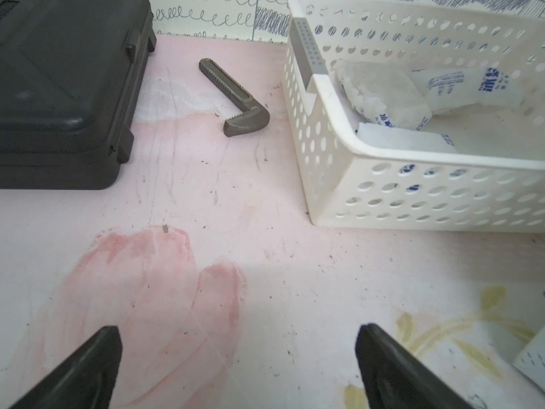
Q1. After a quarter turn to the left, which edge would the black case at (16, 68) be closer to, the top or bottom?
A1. Bottom.

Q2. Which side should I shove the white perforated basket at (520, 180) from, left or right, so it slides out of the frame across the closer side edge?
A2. Left.

